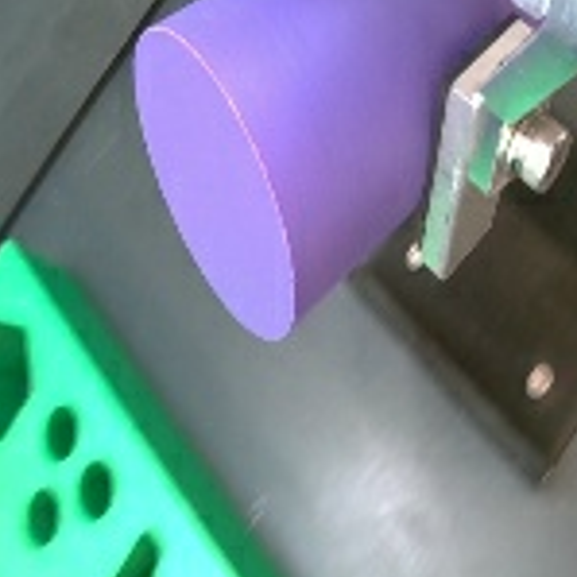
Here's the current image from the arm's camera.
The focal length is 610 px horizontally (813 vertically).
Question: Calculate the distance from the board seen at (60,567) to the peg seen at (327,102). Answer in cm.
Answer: 25.7 cm.

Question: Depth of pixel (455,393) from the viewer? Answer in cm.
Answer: 24.7 cm.

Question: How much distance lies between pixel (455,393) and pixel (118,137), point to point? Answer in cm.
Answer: 26.4 cm.

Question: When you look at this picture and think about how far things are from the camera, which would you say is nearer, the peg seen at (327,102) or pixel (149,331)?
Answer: The peg seen at (327,102).

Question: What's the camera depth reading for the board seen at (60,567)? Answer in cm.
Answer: 30.1 cm.

